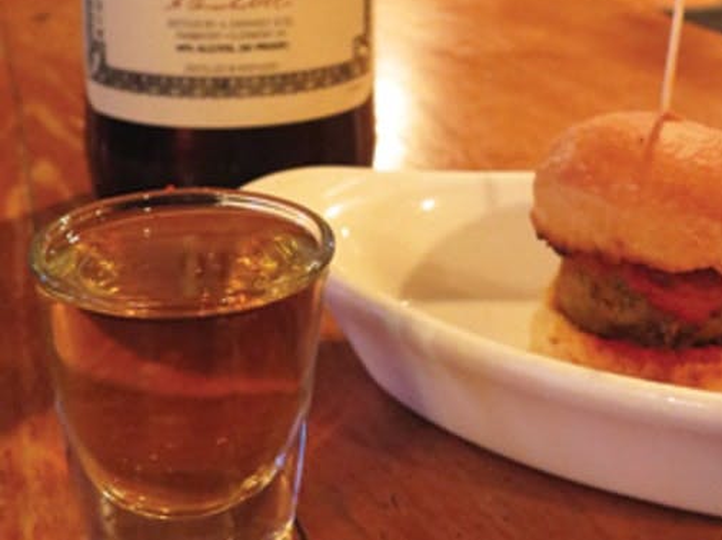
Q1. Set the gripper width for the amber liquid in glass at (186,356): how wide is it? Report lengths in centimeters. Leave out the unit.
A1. 4.8

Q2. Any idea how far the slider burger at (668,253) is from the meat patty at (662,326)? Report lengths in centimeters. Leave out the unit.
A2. 1.9

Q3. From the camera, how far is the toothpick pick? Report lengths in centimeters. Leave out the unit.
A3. 38.1

